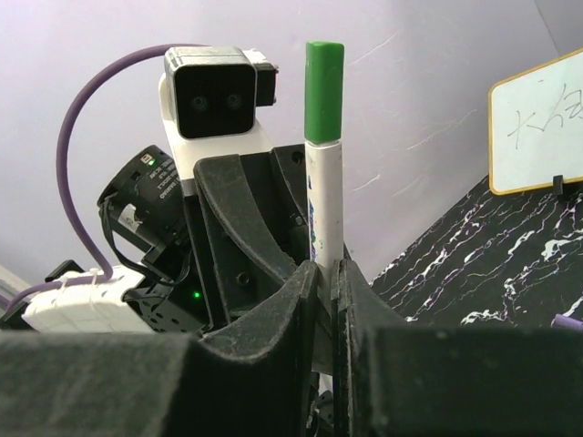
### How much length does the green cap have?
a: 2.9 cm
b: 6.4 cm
a

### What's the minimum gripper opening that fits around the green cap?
1.1 cm.

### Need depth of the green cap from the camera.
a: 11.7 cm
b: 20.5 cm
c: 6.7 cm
a

